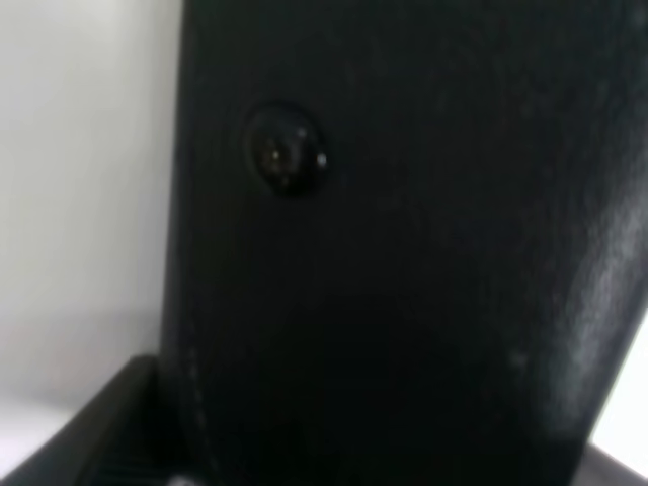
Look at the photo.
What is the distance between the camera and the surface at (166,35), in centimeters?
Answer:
9.3 cm.
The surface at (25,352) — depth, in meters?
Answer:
0.118 m.
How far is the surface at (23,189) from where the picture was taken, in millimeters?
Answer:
103 mm.
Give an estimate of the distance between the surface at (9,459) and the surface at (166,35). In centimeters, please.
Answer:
9.5 cm.
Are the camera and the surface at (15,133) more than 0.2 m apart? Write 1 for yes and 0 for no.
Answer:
0
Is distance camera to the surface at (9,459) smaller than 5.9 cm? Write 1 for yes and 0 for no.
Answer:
0
